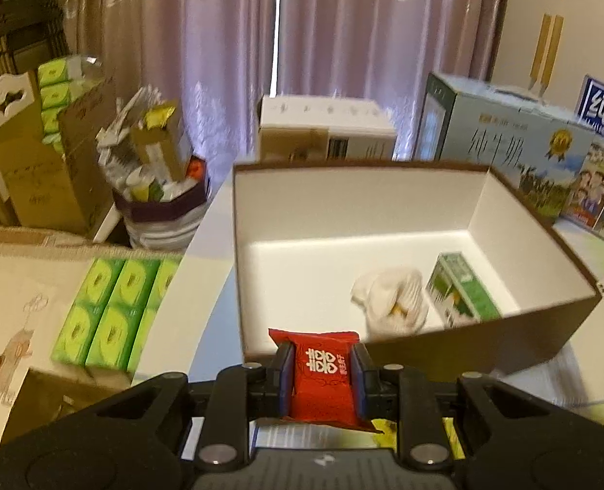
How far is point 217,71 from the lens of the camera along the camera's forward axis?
1.333 meters

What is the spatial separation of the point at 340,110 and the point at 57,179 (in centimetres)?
78.3

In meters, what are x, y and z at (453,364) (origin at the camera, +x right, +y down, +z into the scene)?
(0.121, 0.096, 0.263)

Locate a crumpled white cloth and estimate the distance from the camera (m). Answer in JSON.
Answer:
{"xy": [390, 301], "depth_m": 0.335}

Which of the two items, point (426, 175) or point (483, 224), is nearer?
point (426, 175)

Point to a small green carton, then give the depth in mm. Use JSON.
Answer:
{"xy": [459, 290], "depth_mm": 344}

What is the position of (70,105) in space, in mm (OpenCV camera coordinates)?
(-622, -377, 772)

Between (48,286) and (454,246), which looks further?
(48,286)

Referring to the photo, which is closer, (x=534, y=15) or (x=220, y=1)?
(x=534, y=15)

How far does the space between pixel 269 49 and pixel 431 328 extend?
122.4 cm

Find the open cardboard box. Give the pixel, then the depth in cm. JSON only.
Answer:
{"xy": [479, 343], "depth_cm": 24.9}

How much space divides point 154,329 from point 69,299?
0.529 m

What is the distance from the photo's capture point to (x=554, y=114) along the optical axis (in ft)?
1.391

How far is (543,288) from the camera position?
0.351 m

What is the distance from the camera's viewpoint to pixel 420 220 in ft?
1.577

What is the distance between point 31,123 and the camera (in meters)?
0.885

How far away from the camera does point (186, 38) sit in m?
1.240

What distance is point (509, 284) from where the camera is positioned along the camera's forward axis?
41.4 centimetres

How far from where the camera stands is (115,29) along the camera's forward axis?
1.192 metres

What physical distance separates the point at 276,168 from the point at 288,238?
0.103 m
